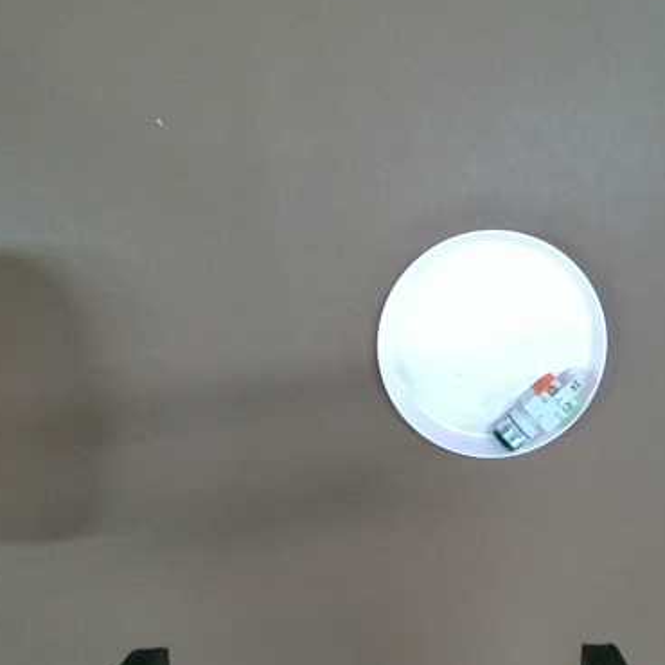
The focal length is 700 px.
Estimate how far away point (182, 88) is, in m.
0.543
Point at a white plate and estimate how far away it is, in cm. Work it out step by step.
Location: (493, 311)
Edge pixels: (378, 344), (606, 344)
Size in pixels = 606 - 378 = 228 px
Physical size ≈ 18.5 cm
Depth = focal length * physical size / size in pixels = 700 * 18.5 / 228 = 56.8 cm
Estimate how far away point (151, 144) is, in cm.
55.2
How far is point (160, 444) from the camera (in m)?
0.604
